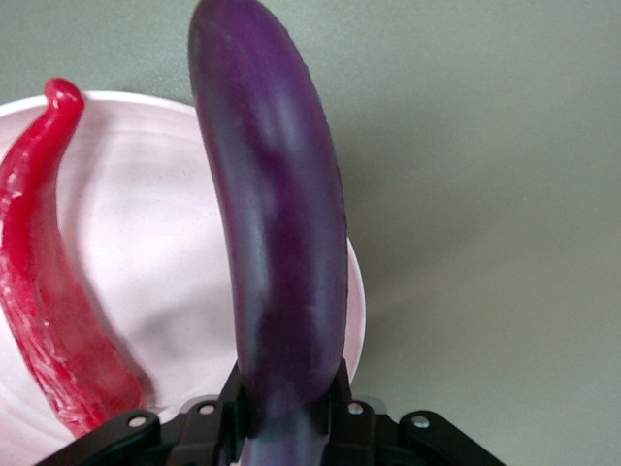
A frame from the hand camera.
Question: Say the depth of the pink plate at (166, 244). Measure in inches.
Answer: The estimated depth of the pink plate at (166, 244) from the camera is 6.7 inches.

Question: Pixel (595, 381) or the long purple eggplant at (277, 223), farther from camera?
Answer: Given pixel (595, 381) and the long purple eggplant at (277, 223), the farther one from the lens is pixel (595, 381).

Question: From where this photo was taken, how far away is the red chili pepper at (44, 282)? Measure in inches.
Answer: From the lens, the red chili pepper at (44, 282) is about 6.0 inches away.

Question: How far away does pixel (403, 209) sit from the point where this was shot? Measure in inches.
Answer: Pixel (403, 209) has a depth from the camera of 7.4 inches.

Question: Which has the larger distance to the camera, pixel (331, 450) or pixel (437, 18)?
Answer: Between pixel (331, 450) and pixel (437, 18), the object deeper in the scene is pixel (437, 18).

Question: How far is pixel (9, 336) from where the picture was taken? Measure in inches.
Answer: From the lens, pixel (9, 336) is about 6.7 inches away.

